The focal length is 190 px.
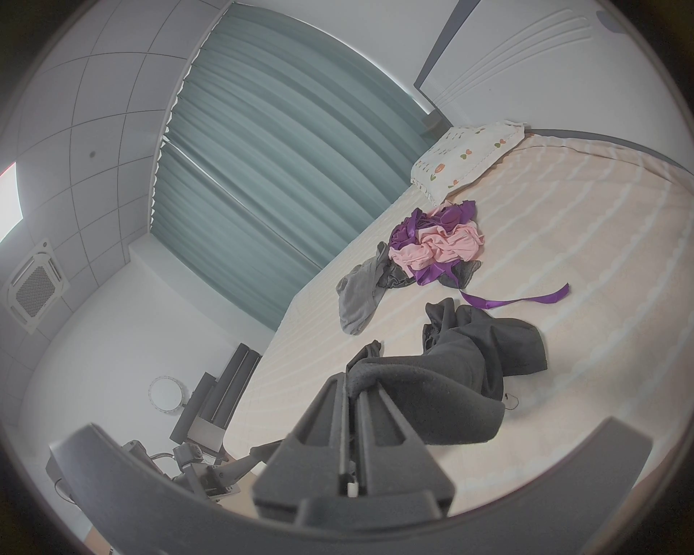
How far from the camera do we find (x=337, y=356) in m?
0.557

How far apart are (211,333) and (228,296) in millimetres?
640

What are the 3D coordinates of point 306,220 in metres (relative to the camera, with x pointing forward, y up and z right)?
(1.743, 0.554, -0.386)

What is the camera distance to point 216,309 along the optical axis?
98.15 inches

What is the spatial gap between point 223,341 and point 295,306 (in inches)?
77.33

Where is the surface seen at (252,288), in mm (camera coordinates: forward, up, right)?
(2441, -140, -1301)

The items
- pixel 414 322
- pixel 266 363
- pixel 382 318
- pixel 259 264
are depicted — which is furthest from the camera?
pixel 259 264

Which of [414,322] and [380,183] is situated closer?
[414,322]

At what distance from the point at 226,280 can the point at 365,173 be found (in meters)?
2.358

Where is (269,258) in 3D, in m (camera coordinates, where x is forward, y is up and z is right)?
(2.086, 0.224, -0.901)

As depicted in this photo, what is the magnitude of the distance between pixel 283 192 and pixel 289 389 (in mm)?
1601

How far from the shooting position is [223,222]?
1.877m

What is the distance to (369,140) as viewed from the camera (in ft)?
4.125

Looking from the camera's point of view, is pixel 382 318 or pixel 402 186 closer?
pixel 382 318

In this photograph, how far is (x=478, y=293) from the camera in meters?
0.305

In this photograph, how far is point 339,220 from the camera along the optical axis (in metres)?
1.697

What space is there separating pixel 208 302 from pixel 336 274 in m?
2.436

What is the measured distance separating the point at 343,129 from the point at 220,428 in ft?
11.652

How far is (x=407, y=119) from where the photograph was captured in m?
1.121

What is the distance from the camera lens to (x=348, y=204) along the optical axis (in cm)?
159.4

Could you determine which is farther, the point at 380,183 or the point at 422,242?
the point at 380,183

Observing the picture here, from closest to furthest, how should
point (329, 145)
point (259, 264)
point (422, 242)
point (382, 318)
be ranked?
point (422, 242), point (382, 318), point (329, 145), point (259, 264)

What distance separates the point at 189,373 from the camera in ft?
6.488
